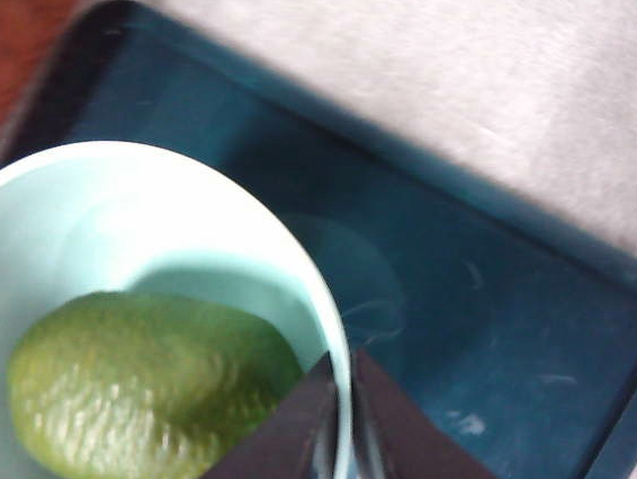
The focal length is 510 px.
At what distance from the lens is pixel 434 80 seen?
190 mm

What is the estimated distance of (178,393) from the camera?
0.413 feet

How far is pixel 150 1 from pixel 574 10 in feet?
0.548

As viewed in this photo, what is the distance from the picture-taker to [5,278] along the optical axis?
0.149 metres

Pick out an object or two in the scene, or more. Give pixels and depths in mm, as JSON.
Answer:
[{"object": "dark green avocado", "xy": [144, 395], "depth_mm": 126}]

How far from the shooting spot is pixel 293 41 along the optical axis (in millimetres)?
203

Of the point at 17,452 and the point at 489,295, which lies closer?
the point at 17,452

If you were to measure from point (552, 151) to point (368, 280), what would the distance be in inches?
3.17

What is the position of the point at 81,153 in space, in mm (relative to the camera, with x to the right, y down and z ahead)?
(-57, -21, 126)

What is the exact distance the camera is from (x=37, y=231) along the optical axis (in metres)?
0.148

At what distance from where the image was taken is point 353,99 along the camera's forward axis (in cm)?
19.6

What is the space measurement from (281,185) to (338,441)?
11.3 centimetres

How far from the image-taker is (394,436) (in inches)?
3.18

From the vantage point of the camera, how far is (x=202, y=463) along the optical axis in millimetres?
124

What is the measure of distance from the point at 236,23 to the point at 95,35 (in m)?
0.060

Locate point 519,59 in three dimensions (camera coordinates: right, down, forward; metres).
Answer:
(0.073, -0.066, 0.184)

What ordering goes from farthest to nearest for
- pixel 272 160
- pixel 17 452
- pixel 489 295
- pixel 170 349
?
pixel 272 160, pixel 489 295, pixel 17 452, pixel 170 349

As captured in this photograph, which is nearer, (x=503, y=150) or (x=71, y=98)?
(x=503, y=150)
